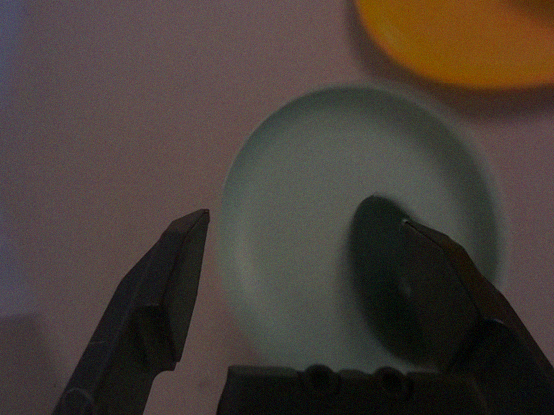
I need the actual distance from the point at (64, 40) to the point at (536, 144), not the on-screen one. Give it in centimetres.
around 63.7 centimetres

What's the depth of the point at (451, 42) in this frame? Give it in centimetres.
around 18.5 centimetres

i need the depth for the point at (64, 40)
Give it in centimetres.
around 53.5 centimetres

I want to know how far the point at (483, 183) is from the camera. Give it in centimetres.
around 18.1 centimetres

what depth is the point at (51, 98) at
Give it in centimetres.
around 53.8 centimetres

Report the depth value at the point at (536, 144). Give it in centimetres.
around 16.8 centimetres

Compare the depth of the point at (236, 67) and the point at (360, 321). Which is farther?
the point at (236, 67)

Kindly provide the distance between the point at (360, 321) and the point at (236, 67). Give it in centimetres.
around 22.8 centimetres

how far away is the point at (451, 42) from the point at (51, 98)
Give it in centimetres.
around 58.0 centimetres

